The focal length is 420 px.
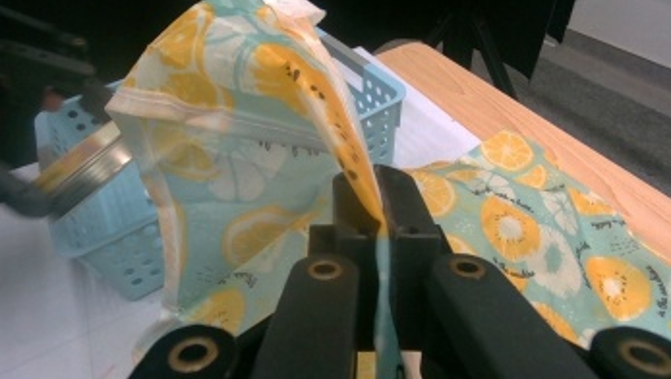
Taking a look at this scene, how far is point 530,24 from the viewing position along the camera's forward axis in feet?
3.972

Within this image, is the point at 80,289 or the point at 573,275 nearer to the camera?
the point at 573,275

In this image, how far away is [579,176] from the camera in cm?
40.6

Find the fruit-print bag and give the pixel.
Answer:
[242,91]

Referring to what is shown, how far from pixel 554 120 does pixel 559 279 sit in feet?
4.056

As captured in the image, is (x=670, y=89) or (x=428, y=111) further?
(x=670, y=89)

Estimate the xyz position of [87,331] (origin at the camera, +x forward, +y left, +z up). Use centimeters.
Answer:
(32.5, 19.3, -11.1)

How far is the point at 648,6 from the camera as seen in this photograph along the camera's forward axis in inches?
53.86

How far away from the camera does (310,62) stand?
9.8 cm

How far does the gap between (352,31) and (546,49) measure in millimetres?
865

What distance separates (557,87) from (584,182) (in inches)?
50.13

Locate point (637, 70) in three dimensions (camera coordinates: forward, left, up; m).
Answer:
(1.467, -1.062, 0.419)

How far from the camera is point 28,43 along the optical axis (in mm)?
236

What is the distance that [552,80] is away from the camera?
1.528 meters

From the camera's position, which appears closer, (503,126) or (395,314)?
(395,314)

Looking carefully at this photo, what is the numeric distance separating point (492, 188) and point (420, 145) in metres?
0.095

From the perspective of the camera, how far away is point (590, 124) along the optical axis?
134.2 cm

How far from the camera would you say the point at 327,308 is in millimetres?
63
